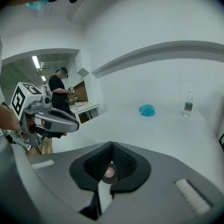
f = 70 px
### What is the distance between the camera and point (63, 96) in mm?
1090

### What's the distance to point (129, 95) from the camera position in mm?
1056

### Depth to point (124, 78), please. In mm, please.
1005

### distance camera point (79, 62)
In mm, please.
1270

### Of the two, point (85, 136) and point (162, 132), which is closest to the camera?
point (162, 132)

